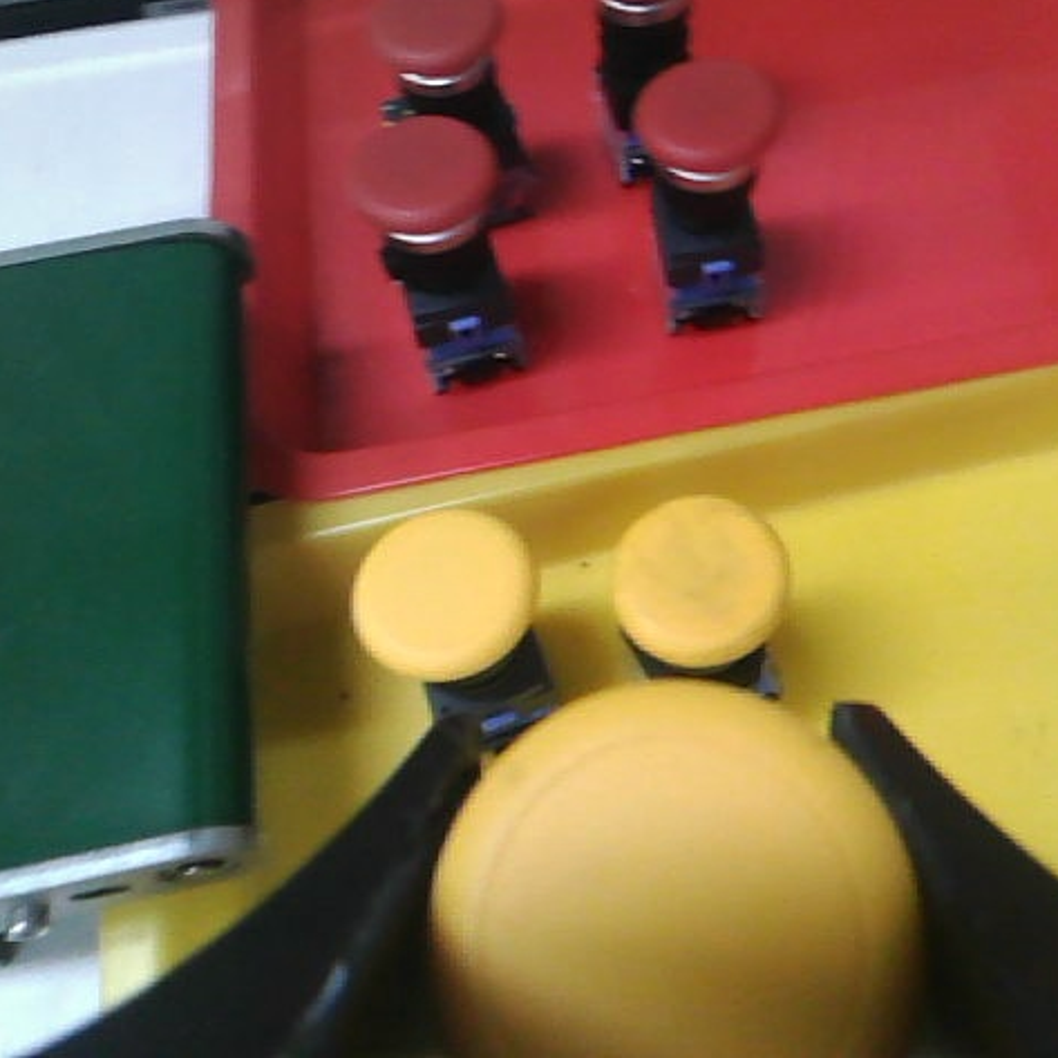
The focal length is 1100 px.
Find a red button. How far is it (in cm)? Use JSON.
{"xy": [421, 173], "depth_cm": 28.0}
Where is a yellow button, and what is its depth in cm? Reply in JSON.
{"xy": [446, 587], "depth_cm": 22.8}
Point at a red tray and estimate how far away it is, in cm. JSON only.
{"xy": [1038, 173], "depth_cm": 37.4}
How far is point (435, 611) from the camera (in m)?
0.226
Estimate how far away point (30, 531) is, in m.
0.248
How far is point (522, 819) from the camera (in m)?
0.086
